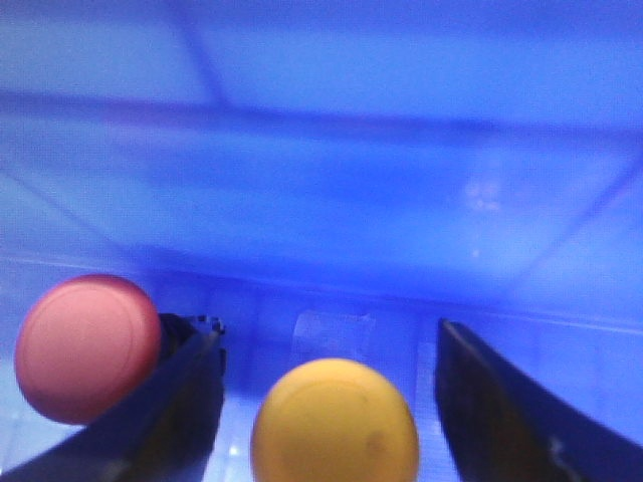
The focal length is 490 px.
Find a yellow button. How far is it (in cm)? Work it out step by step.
Position in the image: (334, 422)
Opposite edges: (255, 420), (413, 420)
Size in pixels = 413 − 255 = 158 px
True size ≈ 3.6 cm
Distance from the camera = focal length × true size / size in pixels = 490 × 3.6 / 158 = 11.2 cm
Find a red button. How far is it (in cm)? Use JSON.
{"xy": [87, 346], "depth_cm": 12.4}
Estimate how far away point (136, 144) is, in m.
0.10
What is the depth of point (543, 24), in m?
0.06
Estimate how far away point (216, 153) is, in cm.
9.5
